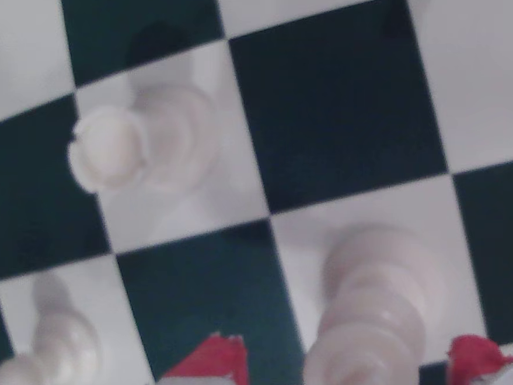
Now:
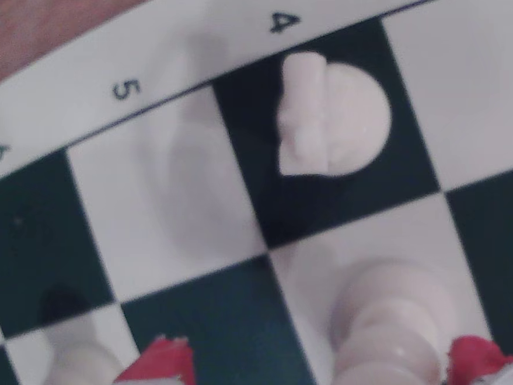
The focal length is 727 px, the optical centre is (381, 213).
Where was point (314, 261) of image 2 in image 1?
[454, 5]
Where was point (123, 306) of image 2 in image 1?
[232, 43]
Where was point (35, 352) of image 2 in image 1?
[111, 100]
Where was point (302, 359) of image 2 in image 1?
[429, 108]
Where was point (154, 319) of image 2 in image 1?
[267, 58]
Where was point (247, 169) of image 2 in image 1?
out of view
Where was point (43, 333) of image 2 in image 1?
[126, 77]
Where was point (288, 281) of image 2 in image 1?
[424, 23]
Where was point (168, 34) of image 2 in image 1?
out of view
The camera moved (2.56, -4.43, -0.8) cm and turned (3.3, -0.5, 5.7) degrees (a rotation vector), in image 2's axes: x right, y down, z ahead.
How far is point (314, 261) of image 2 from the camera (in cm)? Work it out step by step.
Same point in image 1: (454, 5)
Lens distortion: too large to triangulate
Depth ≈ 14.8 cm
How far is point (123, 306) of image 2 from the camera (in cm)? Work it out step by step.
Same point in image 1: (232, 43)
Lens distortion: too large to triangulate
Depth ≈ 15.2 cm
